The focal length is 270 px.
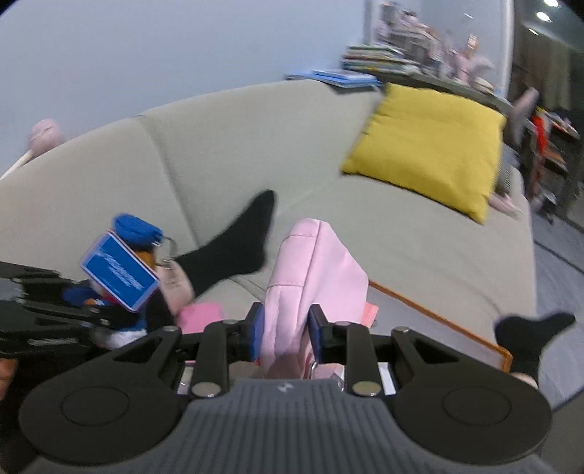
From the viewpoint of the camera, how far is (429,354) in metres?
0.073

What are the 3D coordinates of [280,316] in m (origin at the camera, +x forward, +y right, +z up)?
(0.127, -0.003, -0.033)

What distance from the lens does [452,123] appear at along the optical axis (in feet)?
2.068

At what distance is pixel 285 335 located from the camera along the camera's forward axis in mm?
123

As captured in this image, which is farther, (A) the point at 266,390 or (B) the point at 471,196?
(B) the point at 471,196

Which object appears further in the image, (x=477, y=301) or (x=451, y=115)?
(x=451, y=115)

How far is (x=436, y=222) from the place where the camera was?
56.9 cm

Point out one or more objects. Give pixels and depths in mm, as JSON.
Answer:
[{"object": "plush toy", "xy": [137, 230], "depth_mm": 206}, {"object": "soft pink pouch", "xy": [313, 265], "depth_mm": 144}]

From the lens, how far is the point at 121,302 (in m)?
0.187

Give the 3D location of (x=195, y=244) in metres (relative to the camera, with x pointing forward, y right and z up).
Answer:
(0.508, -0.178, 0.008)

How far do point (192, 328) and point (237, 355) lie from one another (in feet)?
0.991

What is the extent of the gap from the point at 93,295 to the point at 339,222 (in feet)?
1.605

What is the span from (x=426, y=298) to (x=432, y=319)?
0.557 ft

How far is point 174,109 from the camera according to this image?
1.520ft

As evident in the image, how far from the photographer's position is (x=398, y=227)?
0.558 meters

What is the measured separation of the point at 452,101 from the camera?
2.117 ft

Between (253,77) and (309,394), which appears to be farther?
(253,77)

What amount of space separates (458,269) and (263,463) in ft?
1.782
